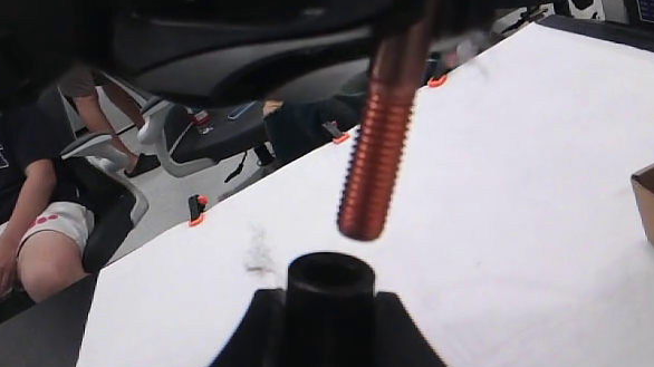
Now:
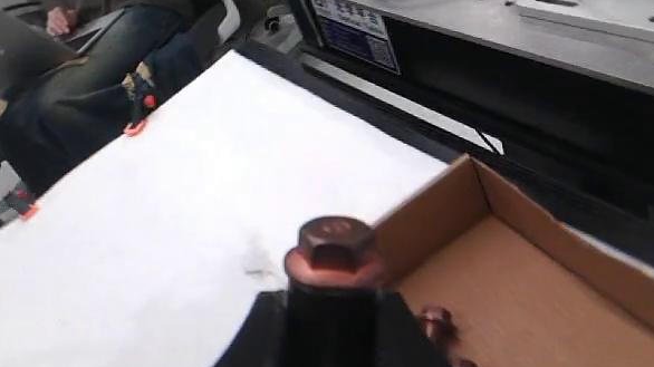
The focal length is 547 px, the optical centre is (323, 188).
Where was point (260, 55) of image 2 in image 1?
[566, 24]
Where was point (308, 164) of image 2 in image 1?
[646, 98]
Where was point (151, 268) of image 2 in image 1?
[477, 176]
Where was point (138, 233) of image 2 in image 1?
[458, 153]
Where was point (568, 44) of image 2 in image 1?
out of view
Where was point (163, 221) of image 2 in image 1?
[483, 144]
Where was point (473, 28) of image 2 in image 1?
out of view
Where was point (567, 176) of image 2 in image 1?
out of view
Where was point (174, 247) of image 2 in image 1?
[500, 161]
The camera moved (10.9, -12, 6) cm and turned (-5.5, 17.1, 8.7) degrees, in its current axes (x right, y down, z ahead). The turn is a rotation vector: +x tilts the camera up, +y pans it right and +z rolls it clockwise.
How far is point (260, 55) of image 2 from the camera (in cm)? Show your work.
Match in image 1: (566, 24)
Lens distortion: small
Corrected for the turn = (566, 24) rotated by (5.5, -17.1, -8.7) degrees = (365, -42)
Shift in x = 365 - 260 = 105 px
Pixels from centre = 365 - 323 = 42 px
Depth = (focal length · move right - pixels from centre · move ahead) / shift = (547 · 10.9 - 42 · 6) / 105 = (5962.3 - 252) / 105 = 5710.3 / 105 = 54.4 cm
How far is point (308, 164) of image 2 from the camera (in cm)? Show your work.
Match in image 1: (646, 98)
Lens distortion: small
Corrected for the turn = (646, 98) rotated by (5.5, -17.1, -8.7) degrees = (440, 24)
Shift in y = 24 - 164 = -140 px
Pixels from centre = 24 - 188 = -164 px
Depth = (focal length · move down - pixels from centre · move ahead) / shift = (547 · (-12) - (-164) · 6) / (-140) = (-6564 - (-984)) / (-140) = -5580 / (-140) = 39.9 cm
